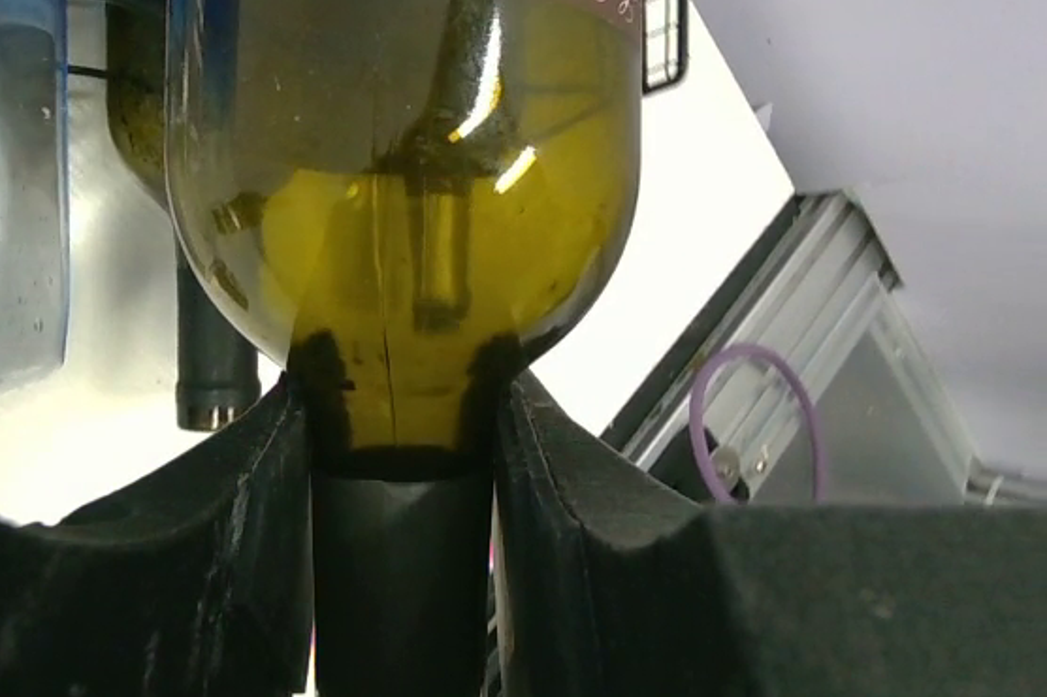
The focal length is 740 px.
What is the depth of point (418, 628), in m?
0.110
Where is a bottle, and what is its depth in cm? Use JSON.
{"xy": [403, 25], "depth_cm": 9.1}
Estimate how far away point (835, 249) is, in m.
0.520
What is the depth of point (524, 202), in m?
0.101
